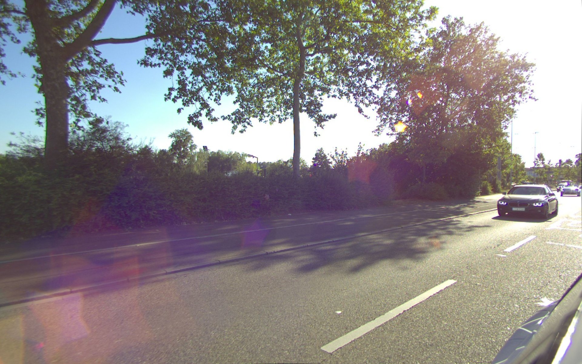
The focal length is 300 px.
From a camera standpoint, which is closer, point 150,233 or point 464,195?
point 150,233

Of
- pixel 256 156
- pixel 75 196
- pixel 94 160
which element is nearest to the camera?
pixel 75 196

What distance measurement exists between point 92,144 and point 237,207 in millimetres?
4663

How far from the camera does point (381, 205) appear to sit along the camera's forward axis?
17.0 metres

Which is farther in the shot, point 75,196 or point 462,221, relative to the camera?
point 462,221

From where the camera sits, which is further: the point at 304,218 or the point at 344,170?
the point at 344,170

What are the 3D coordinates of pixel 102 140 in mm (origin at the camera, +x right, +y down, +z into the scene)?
(-5325, -1061, 8693)

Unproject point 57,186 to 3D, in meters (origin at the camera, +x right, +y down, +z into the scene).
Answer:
(-5.76, 0.18, 7.54)

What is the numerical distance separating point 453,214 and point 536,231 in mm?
4967

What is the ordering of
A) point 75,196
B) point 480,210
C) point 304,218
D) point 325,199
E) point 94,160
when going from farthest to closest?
point 480,210, point 325,199, point 304,218, point 94,160, point 75,196

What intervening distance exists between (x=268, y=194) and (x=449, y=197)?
17940 mm

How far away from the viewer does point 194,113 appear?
12.1 meters

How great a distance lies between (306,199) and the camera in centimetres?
1303

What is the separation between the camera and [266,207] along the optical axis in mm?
11633

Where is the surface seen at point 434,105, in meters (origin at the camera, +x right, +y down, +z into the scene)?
(11.10, -5.26, 22.61)

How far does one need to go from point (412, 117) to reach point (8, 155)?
1049 inches

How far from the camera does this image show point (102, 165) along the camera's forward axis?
363 inches

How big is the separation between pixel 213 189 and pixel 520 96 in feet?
83.0

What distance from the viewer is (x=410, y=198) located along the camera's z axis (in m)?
22.1

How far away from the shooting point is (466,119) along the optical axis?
79.1ft

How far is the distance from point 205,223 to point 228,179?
1.91m

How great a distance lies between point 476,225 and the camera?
34.3 feet

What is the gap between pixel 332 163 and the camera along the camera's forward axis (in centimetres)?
1785
